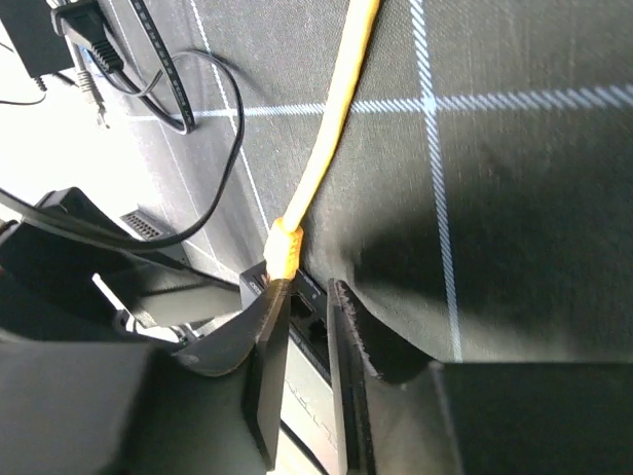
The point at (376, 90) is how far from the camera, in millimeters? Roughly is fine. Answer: 99 millimetres.
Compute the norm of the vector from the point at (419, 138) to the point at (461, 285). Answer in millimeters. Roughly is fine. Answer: 40 millimetres.
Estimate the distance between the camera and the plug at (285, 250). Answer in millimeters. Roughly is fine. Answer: 156 millimetres.
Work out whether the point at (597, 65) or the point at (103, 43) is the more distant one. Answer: The point at (103, 43).
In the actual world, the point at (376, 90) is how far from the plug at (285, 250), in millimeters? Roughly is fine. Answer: 76 millimetres.
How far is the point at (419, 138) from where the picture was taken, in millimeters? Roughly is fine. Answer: 95 millimetres.
